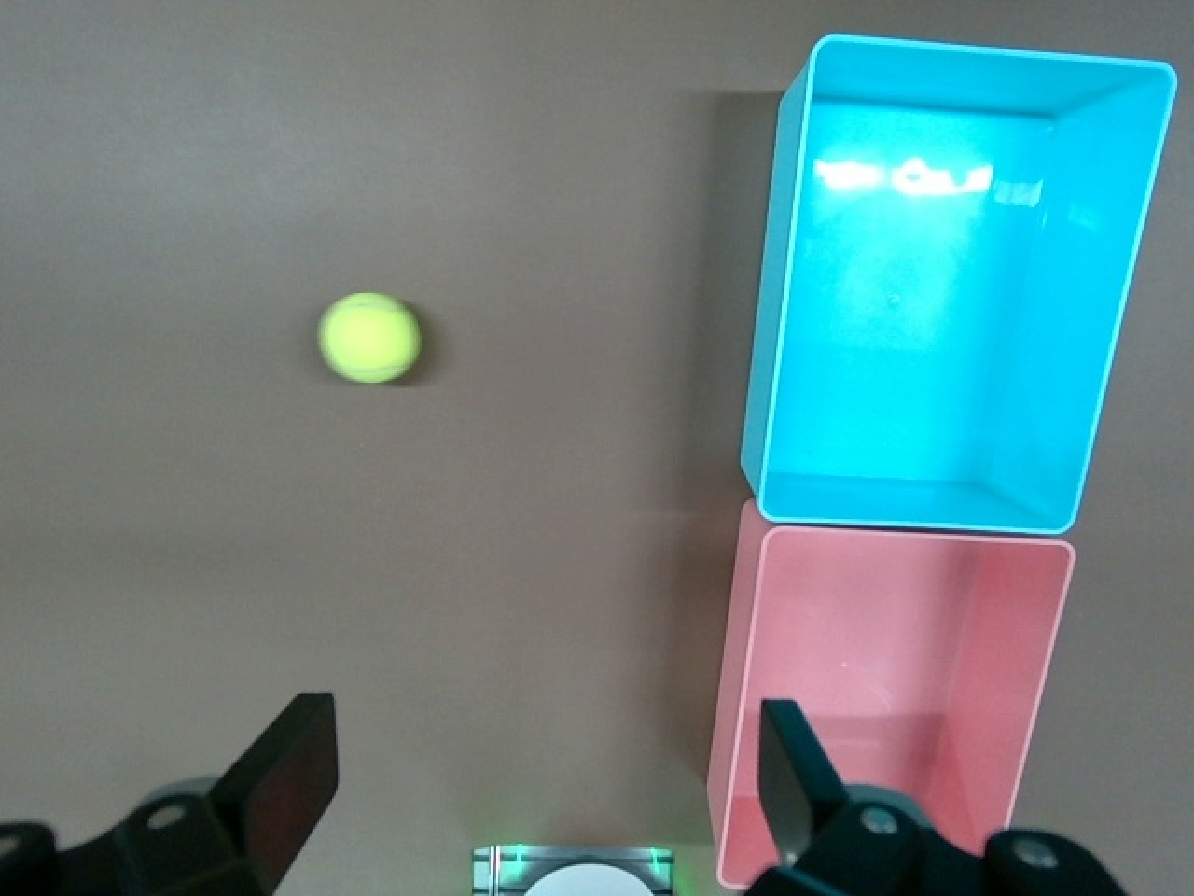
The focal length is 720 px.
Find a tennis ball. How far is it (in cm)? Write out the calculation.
Location: (370, 340)
Edge pixels: (319, 337), (420, 337)
Span in pixels = 420 - 319 = 101 px
Physical span ~ 7.4 cm
Distance = focal length * physical span / span in pixels = 720 * 7.4 / 101 = 52.8 cm
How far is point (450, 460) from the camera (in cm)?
60.3
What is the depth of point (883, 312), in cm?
58.9
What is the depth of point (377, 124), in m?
0.540
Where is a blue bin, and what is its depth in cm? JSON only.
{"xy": [959, 187], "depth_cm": 56.8}
